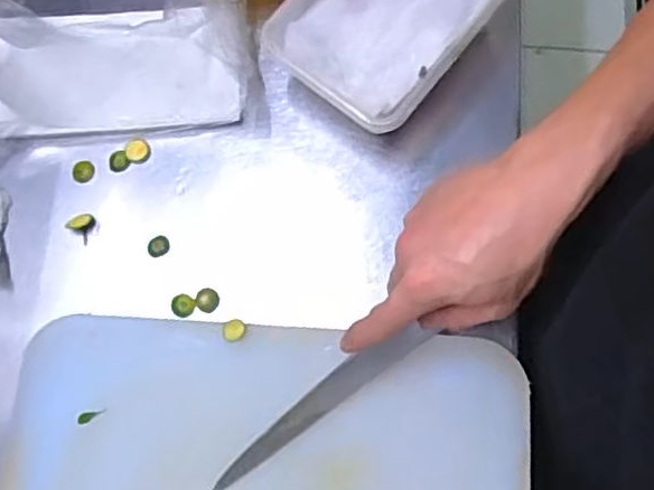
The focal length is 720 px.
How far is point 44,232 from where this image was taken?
559 millimetres

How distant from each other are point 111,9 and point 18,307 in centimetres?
24.9

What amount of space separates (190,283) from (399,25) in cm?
24.4

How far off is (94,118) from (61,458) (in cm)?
24.0

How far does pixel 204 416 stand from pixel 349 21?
0.963 ft

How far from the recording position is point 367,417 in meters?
0.483

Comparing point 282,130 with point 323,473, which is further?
point 282,130

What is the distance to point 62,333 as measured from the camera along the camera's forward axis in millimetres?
514

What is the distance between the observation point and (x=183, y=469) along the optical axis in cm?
48.1

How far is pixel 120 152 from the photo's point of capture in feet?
1.852

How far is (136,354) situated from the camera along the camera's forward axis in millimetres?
499

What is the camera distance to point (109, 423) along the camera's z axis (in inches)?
19.38

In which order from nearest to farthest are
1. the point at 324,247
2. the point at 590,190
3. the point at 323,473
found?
1. the point at 590,190
2. the point at 323,473
3. the point at 324,247

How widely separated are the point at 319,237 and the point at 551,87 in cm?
100.8

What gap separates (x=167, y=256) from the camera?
547 millimetres

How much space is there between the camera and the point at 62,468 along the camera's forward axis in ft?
1.609

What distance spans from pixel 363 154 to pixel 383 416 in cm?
19.7

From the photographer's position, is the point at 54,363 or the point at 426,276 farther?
the point at 54,363

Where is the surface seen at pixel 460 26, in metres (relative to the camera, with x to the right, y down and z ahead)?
(0.096, -0.157, 0.500)

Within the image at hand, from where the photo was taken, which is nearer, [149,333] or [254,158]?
[149,333]

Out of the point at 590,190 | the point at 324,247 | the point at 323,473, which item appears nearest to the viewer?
the point at 590,190

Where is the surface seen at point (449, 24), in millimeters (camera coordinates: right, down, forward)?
(89, -160, 504)

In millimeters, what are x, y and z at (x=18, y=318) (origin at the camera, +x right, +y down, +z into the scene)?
(-226, 53, 547)
